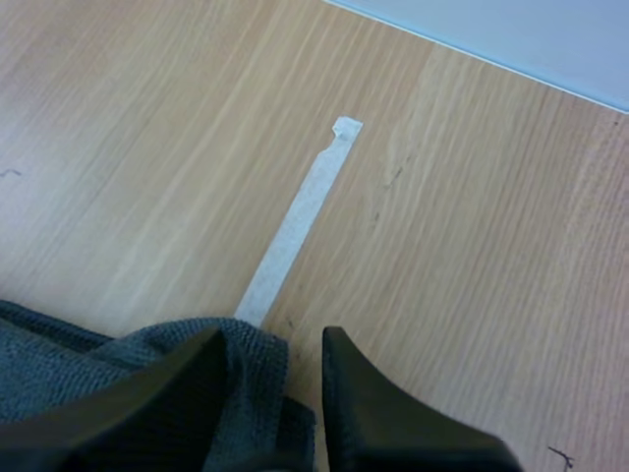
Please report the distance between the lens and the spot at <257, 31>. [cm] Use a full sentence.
From where the picture was taken, the spot at <257, 31> is about 18.9 centimeters away.
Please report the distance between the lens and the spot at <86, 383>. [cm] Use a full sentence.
From where the picture was taken, the spot at <86, 383> is about 12.2 centimeters away.
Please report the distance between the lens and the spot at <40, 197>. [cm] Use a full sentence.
From where the picture was taken, the spot at <40, 197> is about 16.8 centimeters away.
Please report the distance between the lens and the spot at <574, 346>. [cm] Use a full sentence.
From where the picture was taken, the spot at <574, 346> is about 14.9 centimeters away.
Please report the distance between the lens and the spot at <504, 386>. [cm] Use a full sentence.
From where the picture was taken, the spot at <504, 386> is about 14.6 centimeters away.
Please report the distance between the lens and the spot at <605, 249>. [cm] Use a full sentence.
From where the picture was taken, the spot at <605, 249> is about 15.9 centimeters away.
